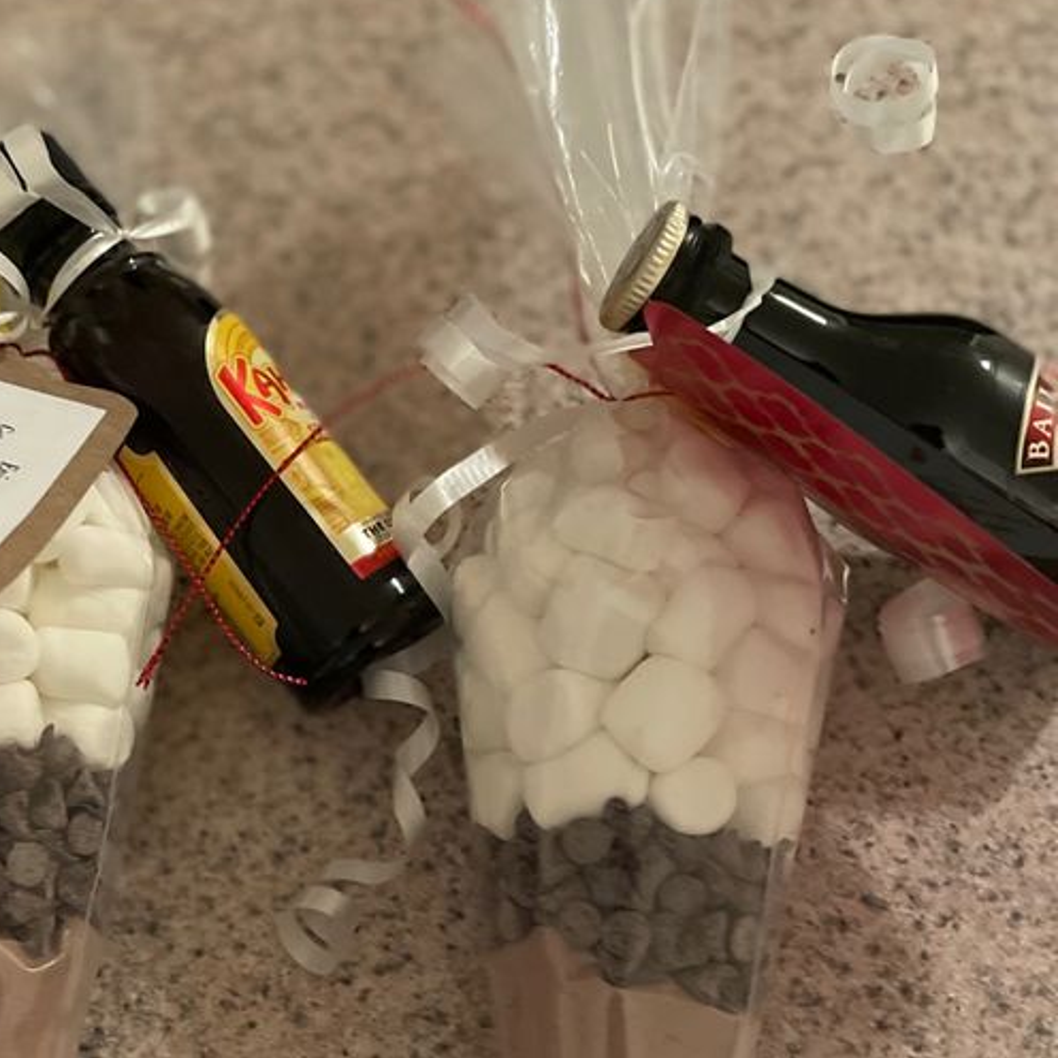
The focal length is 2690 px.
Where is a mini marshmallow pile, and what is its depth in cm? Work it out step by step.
Position in the image: (640, 632)
Endpoints: (632, 803), (653, 402)
Apparent size = sqrt((653 - 632)^2 + (803 - 402)^2) = 402 px
Physical size ≈ 6.1 cm
Depth = focal length * physical size / apparent size = 2690 * 6.1 / 402 = 40.8 cm
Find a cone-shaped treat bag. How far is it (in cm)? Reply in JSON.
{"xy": [628, 717], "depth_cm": 40.4}
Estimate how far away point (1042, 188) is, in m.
0.487
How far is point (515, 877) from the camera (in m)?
0.415
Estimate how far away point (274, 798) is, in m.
0.456
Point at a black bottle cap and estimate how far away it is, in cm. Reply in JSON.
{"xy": [24, 205], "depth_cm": 43.1}
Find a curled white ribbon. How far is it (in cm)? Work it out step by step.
Position in the image: (393, 681)
Endpoints: (325, 975), (487, 442)
Apparent size = sqrt((487 - 325)^2 + (975 - 442)^2) = 557 px
Physical size ≈ 9.0 cm
Depth = focal length * physical size / apparent size = 2690 * 9.0 / 557 = 43.5 cm
